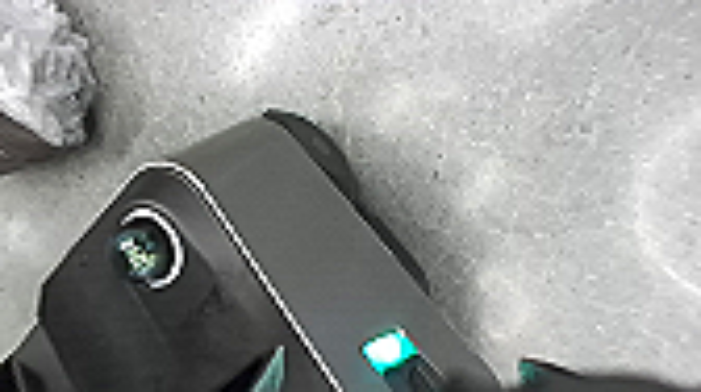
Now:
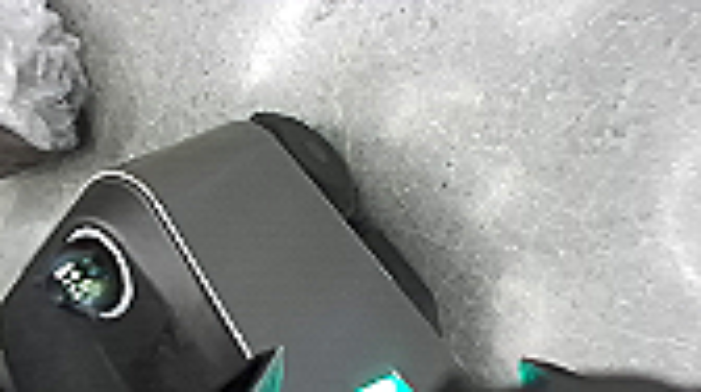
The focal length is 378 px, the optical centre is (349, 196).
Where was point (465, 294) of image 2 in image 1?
[453, 273]
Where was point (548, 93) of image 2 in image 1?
[526, 94]
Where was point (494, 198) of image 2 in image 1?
[479, 187]
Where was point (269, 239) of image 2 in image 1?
[292, 219]
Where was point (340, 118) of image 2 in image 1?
[340, 115]
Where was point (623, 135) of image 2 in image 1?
[589, 131]
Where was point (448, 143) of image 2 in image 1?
[438, 138]
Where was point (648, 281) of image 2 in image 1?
[611, 258]
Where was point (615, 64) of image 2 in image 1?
[582, 69]
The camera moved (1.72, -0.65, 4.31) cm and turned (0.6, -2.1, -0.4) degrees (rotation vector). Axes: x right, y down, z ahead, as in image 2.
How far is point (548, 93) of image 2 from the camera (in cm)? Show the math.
In image 1: (526, 94)
Lens distortion: small
Corrected for the turn = (526, 94) rotated by (-0.6, 2.1, 0.4) degrees = (543, 98)
Shift in x = 543 − 548 = -5 px, too small to triangulate
Depth ≈ 35.4 cm
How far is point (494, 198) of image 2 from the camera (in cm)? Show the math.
In image 1: (479, 187)
Lens distortion: small
Corrected for the turn = (479, 187) rotated by (-0.6, 2.1, 0.4) degrees = (495, 192)
Shift in y = 192 − 198 = -6 px, too small to triangulate
Depth ≈ 39.0 cm
